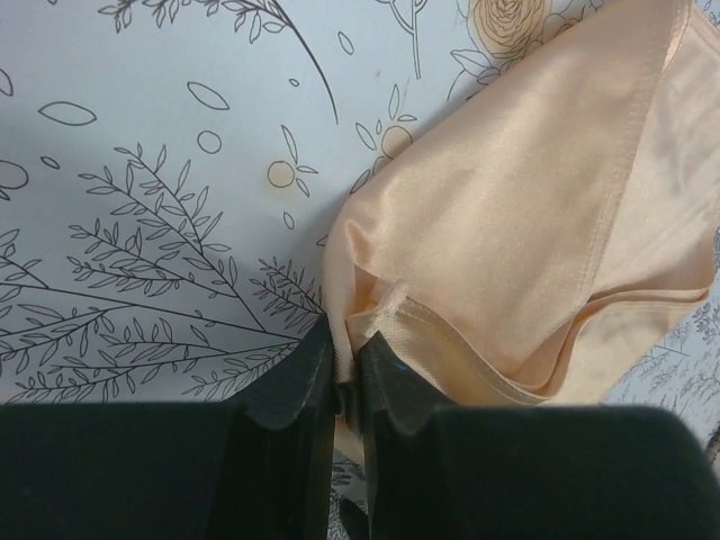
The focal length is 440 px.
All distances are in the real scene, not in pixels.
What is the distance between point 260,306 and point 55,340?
0.184 ft

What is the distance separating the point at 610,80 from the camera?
0.18 meters

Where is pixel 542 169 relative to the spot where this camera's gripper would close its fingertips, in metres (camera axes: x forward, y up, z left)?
(0.028, 0.060, -0.079)

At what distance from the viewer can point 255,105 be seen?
0.391 feet

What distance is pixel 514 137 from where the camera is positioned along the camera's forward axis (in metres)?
0.16

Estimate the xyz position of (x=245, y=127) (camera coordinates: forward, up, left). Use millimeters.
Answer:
(120, 40, 29)

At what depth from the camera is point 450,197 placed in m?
0.16

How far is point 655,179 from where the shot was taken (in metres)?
0.23

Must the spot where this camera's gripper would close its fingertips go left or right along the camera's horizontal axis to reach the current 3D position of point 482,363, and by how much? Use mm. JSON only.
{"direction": "right", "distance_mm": 56}

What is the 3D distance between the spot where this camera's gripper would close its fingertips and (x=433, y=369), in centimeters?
5.1

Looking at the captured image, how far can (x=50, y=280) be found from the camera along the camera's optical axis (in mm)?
108

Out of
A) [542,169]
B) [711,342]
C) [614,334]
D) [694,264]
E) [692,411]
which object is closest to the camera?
[542,169]

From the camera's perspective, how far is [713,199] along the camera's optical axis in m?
0.28

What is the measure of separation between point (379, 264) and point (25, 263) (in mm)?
100

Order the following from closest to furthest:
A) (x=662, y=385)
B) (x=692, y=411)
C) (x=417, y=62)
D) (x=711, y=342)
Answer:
(x=417, y=62), (x=662, y=385), (x=711, y=342), (x=692, y=411)

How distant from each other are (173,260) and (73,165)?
3.3cm

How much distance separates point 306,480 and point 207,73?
9.7 centimetres

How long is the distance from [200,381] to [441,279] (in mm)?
94

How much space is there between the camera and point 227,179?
0.12 meters

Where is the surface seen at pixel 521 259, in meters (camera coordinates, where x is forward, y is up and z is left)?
(0.191, 0.006, -0.074)

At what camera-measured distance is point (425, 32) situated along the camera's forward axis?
13.8cm

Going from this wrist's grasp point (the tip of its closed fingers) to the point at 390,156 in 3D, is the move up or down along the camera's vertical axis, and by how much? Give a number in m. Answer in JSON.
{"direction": "up", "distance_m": 0.057}

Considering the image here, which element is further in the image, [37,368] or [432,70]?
[432,70]

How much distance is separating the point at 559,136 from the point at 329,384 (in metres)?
0.14

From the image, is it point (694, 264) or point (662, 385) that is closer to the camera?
point (694, 264)

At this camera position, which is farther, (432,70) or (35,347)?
(432,70)

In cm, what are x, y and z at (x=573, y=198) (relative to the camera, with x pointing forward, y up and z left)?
(19.6, 3.4, -9.9)
